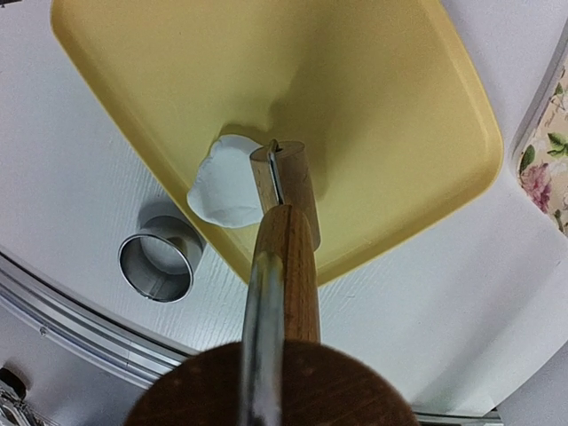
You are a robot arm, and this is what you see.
The range from the camera to pixel <191, 79> is 7.2 inches.
From the look of it, pixel <185, 11> is 6.5 inches from the camera.
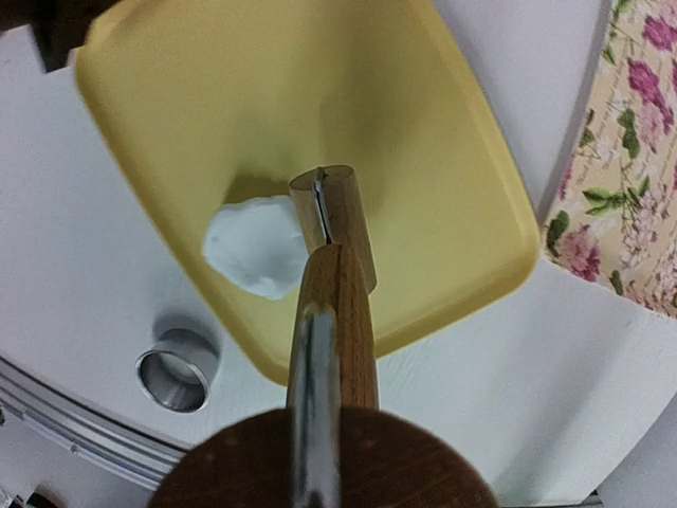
The range from the camera to pixel <623, 118> is 7.4 inches.
From the look of it, pixel <458, 328> is 10.0 inches from the camera.
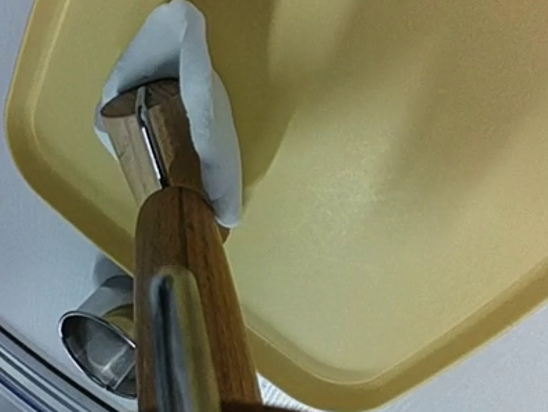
The range from the camera to pixel <278, 380> is 8.6 inches.
From the look of it, pixel <188, 192> is 5.2 inches from the camera.
